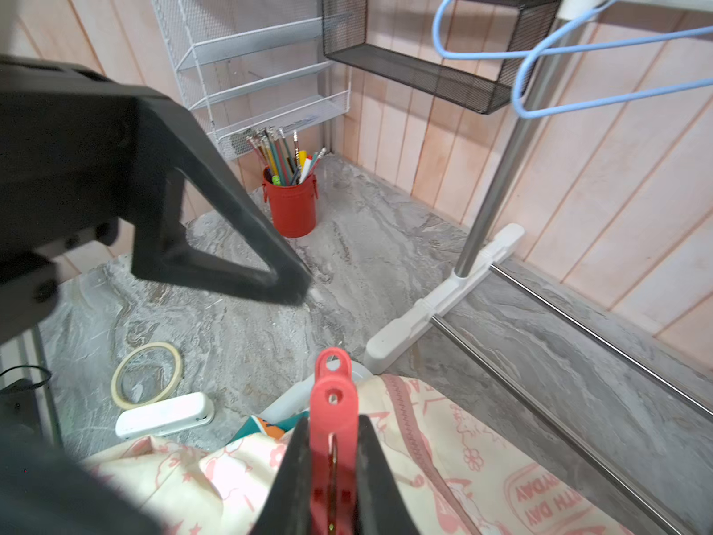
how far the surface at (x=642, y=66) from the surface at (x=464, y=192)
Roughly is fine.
29 cm
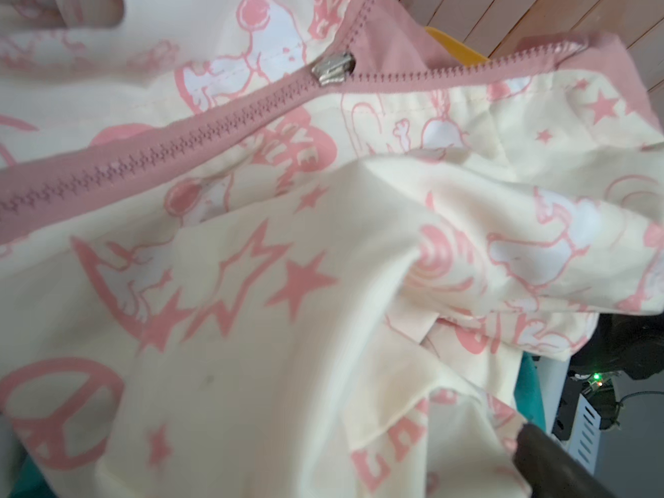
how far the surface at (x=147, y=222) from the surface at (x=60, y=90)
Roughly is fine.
4 cm
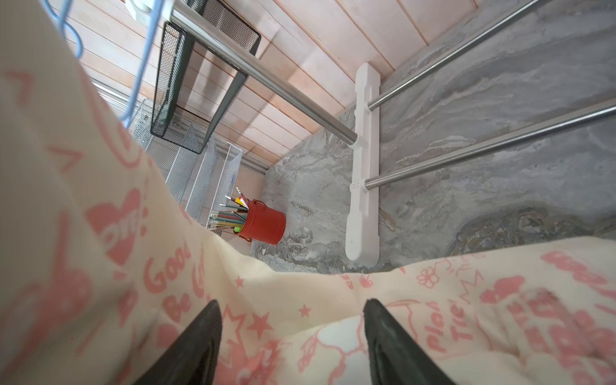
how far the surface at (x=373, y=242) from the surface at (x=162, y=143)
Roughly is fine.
62 cm
